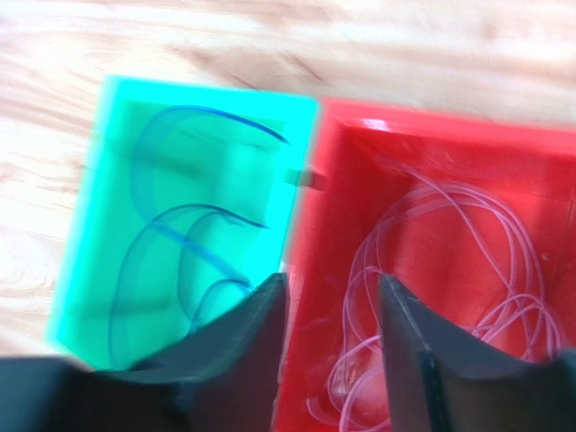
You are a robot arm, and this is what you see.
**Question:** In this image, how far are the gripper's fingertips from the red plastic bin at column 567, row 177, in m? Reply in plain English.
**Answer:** From the end effector fingertips to the red plastic bin at column 567, row 177 it is 0.103m.

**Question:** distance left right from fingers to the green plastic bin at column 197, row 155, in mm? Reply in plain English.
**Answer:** Laterally, the green plastic bin at column 197, row 155 lies away from the gripper tips by 87mm to the left.

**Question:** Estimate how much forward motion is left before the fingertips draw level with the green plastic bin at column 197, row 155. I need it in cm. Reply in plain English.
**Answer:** The along-axis distance from the fingertips to the green plastic bin at column 197, row 155 works out to 13.1cm.

